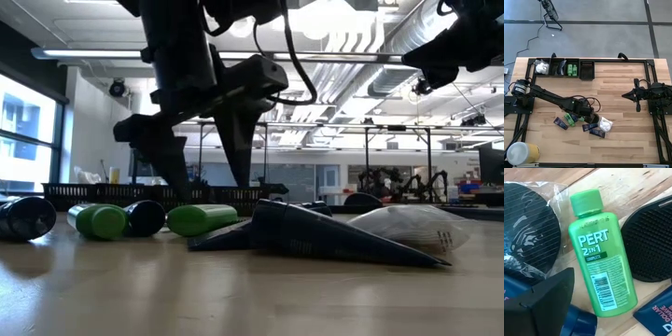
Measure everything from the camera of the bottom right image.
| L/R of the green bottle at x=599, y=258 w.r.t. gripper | Left. |
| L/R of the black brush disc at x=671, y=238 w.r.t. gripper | Right. |
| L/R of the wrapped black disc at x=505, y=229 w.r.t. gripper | Left. |
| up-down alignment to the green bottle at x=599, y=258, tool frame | 1 cm up. |
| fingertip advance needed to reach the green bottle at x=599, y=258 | 1 cm. |
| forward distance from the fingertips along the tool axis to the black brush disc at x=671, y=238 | 4 cm. |
